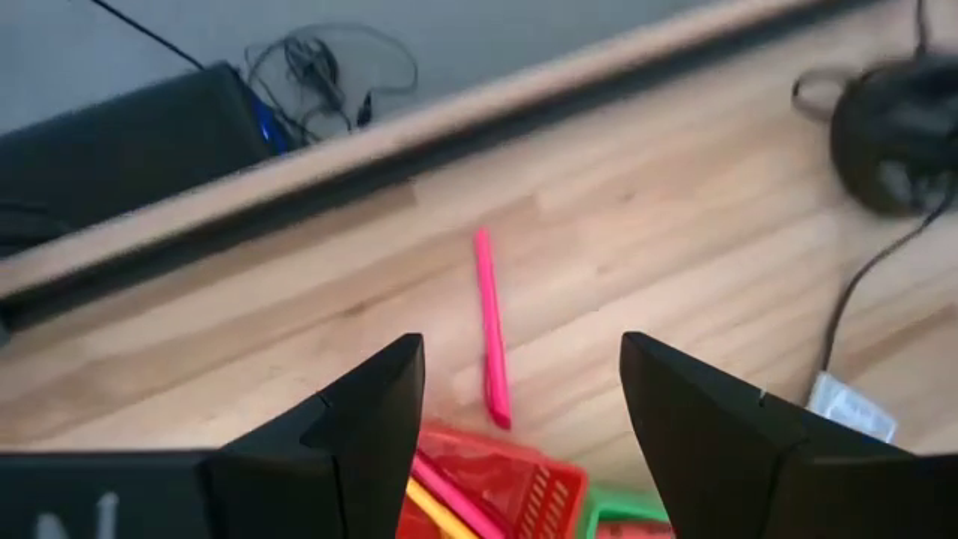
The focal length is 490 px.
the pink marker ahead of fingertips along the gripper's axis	7.9 in
